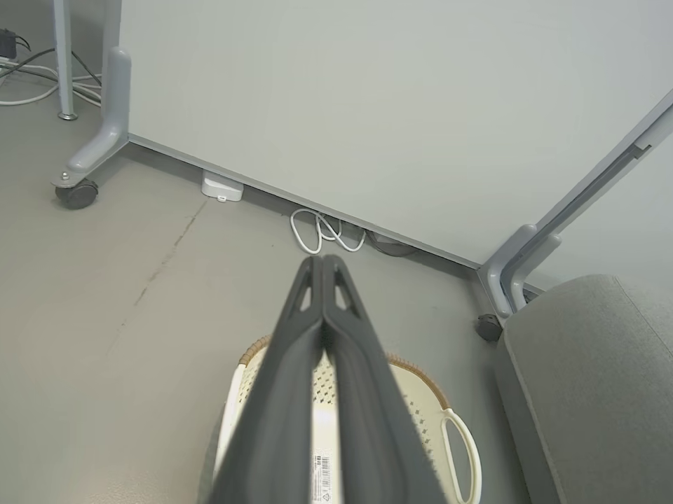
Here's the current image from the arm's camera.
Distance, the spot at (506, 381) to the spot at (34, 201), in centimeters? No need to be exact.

93 cm

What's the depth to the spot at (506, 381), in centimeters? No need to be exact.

65 cm

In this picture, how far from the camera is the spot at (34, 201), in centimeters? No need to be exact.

59 cm

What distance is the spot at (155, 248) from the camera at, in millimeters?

625 mm

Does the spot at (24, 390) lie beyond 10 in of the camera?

yes

